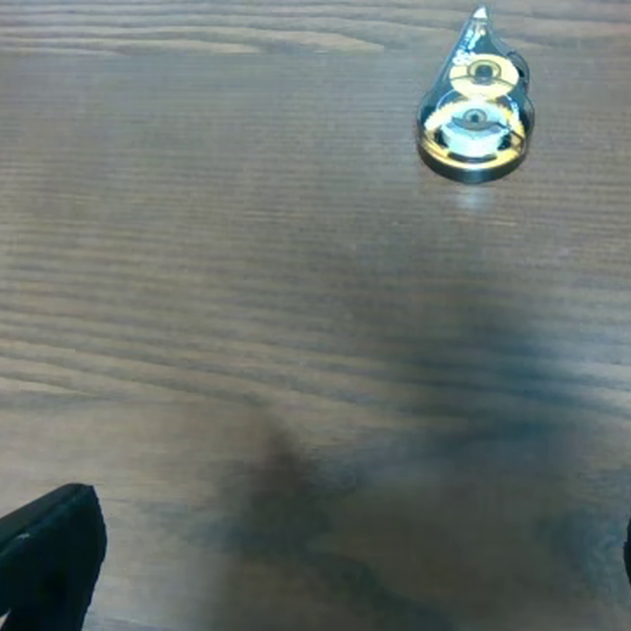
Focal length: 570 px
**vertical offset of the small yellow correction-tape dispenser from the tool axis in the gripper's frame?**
up 4.6 centimetres

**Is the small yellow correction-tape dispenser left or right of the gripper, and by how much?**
right 4.5 centimetres

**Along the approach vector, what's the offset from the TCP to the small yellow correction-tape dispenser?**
~16.9 centimetres

